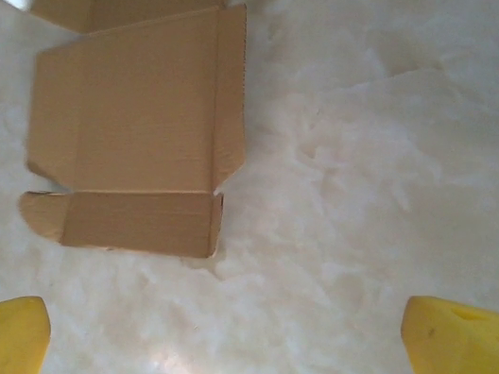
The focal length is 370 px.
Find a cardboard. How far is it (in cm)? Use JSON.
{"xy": [136, 127], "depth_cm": 32.7}
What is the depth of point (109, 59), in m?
0.35
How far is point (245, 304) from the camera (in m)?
0.26
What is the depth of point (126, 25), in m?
0.35
